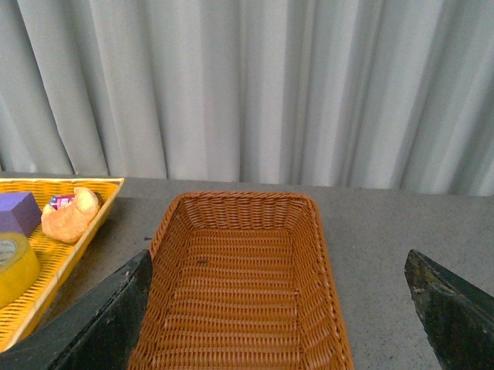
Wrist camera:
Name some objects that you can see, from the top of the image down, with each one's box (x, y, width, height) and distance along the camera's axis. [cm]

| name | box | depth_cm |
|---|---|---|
| gray curtain | [0, 0, 494, 195] | 60.1 |
| yellow plastic basket | [0, 178, 124, 174] | 39.2 |
| orange plush toy | [41, 187, 59, 57] | 49.8 |
| brown plastic basket | [128, 192, 226, 178] | 44.3 |
| purple box | [0, 192, 42, 45] | 51.5 |
| yellow tape roll | [0, 233, 40, 75] | 41.6 |

